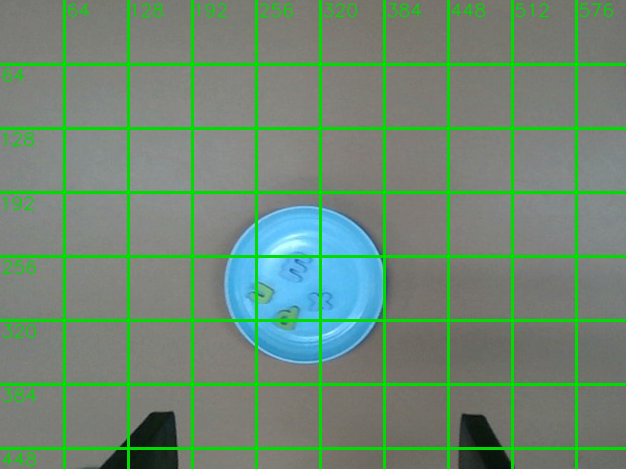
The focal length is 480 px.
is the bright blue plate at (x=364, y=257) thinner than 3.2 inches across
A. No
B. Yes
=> A. No
